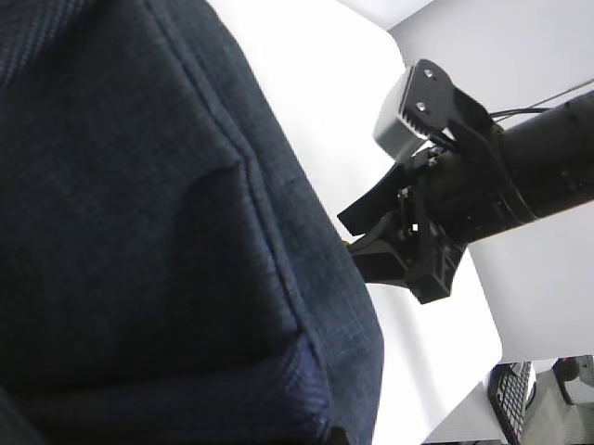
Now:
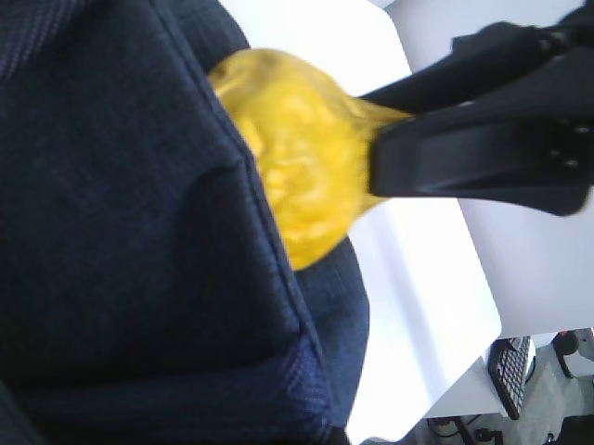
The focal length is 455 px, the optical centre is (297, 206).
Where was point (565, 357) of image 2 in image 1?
[566, 383]
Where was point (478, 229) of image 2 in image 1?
[479, 252]
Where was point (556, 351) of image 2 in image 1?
[557, 377]
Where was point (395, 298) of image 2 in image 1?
[396, 319]
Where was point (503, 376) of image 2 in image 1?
[503, 402]
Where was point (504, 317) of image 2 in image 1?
[505, 342]
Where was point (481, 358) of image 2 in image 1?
[481, 383]
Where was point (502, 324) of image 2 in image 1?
[503, 348]
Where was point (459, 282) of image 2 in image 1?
[460, 305]
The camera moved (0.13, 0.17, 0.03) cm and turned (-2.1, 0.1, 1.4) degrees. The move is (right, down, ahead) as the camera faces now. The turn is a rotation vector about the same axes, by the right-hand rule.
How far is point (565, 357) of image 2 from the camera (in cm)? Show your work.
Match in image 1: (566, 383)
Lens distortion: small
Without the rotation = (566, 383) rotated by (2.1, -0.1, -1.4) degrees = (565, 357)
Shift in x = 565 - 565 = 0 px, too small to triangulate
Depth ≈ 310.0 cm
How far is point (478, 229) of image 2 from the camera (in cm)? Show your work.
Match in image 1: (479, 252)
Lens distortion: small
Without the rotation = (479, 252) rotated by (2.1, -0.1, -1.4) degrees = (478, 231)
Shift in y = 231 - 229 = 2 px, too small to triangulate
Depth ≈ 81.4 cm
